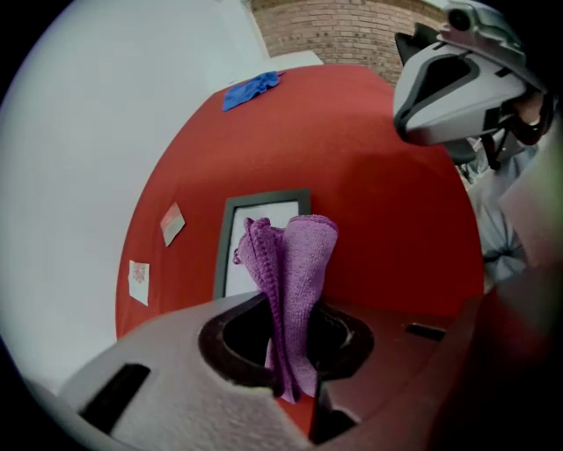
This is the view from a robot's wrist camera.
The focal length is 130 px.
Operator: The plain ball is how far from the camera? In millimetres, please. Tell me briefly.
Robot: I don't see a plain ball.
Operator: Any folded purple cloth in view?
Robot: Yes.
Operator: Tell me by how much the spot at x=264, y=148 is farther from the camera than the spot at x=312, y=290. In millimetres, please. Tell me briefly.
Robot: Measured from the camera, the spot at x=264, y=148 sits behind the spot at x=312, y=290 by 139 mm.
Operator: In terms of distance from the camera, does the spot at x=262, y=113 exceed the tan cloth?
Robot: I don't see any tan cloth in this image.
